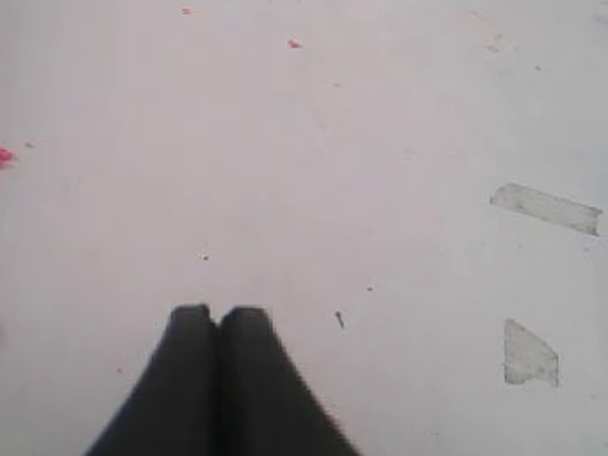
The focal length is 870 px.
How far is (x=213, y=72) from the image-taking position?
435mm

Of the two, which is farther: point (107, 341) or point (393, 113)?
point (393, 113)

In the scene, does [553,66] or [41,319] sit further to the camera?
[553,66]

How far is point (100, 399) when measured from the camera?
28.6cm

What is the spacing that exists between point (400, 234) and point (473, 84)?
0.144m

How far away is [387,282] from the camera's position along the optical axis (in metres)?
0.360

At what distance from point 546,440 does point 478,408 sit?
0.024 meters

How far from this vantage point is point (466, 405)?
1.072 ft

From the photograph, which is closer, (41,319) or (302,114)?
(41,319)

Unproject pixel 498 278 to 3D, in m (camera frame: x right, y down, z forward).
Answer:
(0.079, 0.020, 0.379)

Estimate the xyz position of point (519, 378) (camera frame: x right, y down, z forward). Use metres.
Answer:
(0.078, 0.054, 0.343)

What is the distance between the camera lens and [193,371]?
0.097 m

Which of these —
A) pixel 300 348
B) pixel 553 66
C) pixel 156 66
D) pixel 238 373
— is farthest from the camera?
pixel 553 66

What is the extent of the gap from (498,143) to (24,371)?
26.7cm

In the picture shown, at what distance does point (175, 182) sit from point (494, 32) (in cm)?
26.1

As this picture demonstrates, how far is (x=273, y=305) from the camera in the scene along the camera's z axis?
1.096ft

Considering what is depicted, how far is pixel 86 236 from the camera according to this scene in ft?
1.095

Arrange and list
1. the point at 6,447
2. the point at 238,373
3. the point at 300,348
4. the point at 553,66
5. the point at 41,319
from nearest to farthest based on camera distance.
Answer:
1. the point at 238,373
2. the point at 6,447
3. the point at 41,319
4. the point at 300,348
5. the point at 553,66

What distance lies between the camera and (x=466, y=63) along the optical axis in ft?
1.652

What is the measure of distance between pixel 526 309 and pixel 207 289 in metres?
0.131

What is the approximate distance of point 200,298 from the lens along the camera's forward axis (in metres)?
0.327

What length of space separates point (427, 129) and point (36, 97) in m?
0.192

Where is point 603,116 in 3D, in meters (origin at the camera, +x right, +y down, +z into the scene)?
(0.162, -0.062, 0.497)
